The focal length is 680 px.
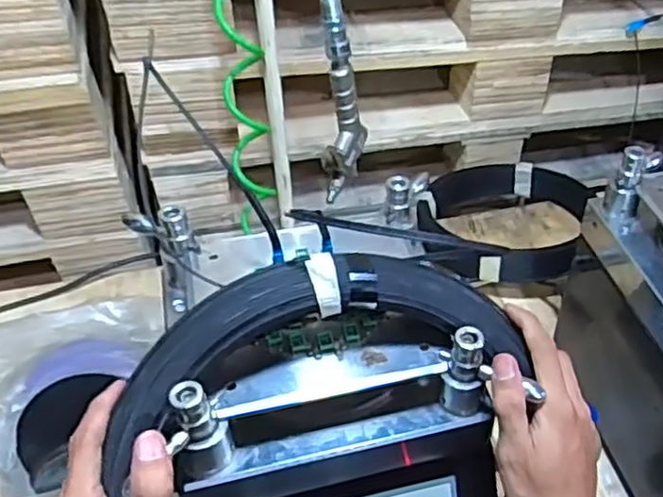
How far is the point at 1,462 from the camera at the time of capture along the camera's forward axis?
64.5 centimetres

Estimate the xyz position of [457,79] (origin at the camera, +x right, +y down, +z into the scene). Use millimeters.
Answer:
(197, -256, 1050)

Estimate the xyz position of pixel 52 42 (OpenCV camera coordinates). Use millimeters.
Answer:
(-309, -230, 877)

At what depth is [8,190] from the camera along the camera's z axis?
0.994m

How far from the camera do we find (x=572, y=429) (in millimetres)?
422

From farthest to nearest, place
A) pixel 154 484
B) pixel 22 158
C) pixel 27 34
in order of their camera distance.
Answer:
pixel 22 158, pixel 27 34, pixel 154 484

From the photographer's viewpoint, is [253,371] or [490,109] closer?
[253,371]

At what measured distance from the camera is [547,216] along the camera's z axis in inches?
39.39

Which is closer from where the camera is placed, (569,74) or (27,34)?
(27,34)

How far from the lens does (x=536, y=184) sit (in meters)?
1.036

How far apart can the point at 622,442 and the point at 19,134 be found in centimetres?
81.3

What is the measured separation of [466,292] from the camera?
465 millimetres

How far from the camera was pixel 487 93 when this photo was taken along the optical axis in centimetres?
99.1

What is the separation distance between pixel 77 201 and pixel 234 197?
204 millimetres

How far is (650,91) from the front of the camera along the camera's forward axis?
113.0 cm

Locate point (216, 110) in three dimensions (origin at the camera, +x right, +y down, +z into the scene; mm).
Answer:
(-139, -172, 931)

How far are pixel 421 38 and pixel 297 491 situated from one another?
0.617m

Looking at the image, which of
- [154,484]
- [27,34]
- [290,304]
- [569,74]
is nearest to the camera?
[154,484]

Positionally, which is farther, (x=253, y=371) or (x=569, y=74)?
(x=569, y=74)

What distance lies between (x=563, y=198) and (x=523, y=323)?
2.003 feet

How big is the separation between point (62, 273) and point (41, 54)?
324 mm

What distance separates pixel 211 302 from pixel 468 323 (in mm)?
163

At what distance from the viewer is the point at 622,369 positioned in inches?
27.05
